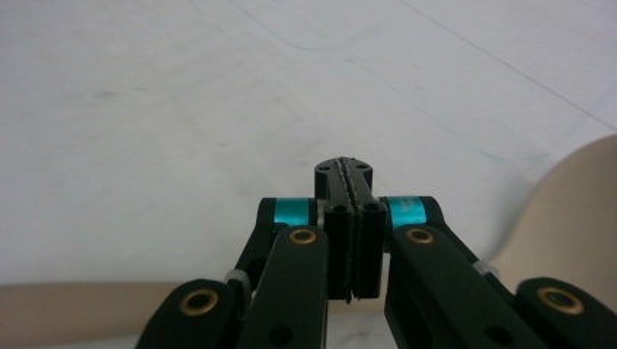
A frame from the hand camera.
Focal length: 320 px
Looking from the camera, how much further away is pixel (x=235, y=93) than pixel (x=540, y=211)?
Taking pixel (x=540, y=211) as the reference, pixel (x=235, y=93) is farther away by 3.9 centimetres.
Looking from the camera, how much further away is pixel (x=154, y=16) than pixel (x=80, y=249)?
Taking pixel (x=80, y=249) as the reference, pixel (x=154, y=16) is farther away by 8.7 centimetres.
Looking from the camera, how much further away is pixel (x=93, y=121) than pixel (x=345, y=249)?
Taking pixel (x=345, y=249) as the reference, pixel (x=93, y=121) is farther away by 9.6 centimetres.
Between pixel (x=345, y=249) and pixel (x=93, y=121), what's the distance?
Taking depth into account, pixel (x=345, y=249) and pixel (x=93, y=121) are 16.5 centimetres apart.
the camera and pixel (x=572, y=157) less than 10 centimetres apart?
no
